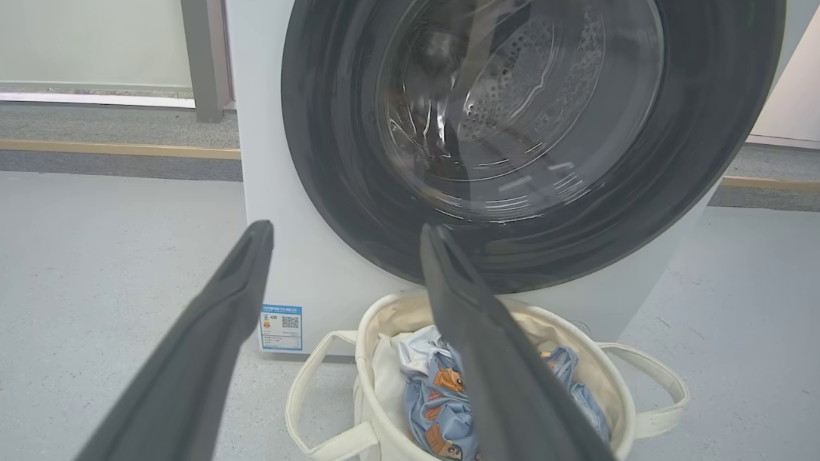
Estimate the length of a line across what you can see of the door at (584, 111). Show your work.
Real size ≈ 48.0 cm
Edges: (283, 111), (759, 111)
Apparent size = 759 - 283 = 476 px
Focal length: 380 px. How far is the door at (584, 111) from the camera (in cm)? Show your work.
Depth = focal length * real size / apparent size = 380 * 48.0 / 476 = 38.3 cm
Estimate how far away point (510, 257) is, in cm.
47.1
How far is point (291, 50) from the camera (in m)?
0.351
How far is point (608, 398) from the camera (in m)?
0.415
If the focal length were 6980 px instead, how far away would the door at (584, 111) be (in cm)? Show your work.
Depth = focal length * real size / apparent size = 6980 * 48.0 / 476 = 703.9 cm
